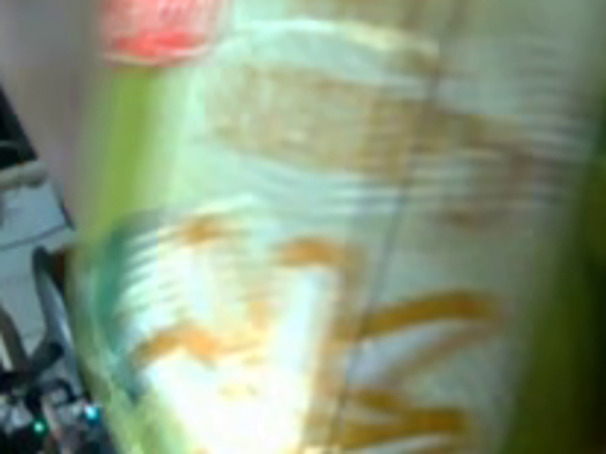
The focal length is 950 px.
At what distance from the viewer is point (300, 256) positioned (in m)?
0.070

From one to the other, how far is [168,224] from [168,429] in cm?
1.6

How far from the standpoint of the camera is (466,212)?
0.219 ft

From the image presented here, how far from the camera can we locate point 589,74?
0.215 ft

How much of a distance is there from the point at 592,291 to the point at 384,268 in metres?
0.015

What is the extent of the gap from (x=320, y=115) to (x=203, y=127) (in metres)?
0.010

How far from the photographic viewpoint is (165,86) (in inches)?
3.00

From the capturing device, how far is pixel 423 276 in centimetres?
6.7

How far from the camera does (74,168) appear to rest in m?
0.561

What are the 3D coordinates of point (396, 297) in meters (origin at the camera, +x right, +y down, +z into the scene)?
(0.007, 0.005, 0.067)

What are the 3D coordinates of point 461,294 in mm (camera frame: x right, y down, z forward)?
(11, 5, 67)

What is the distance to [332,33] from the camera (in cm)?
6.9

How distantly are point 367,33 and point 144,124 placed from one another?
21 millimetres

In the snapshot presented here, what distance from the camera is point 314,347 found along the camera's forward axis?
69 millimetres

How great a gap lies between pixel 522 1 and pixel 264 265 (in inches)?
1.03

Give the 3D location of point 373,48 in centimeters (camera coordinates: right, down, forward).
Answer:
(0.5, -1.3, 6.7)

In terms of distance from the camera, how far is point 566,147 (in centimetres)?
6.6
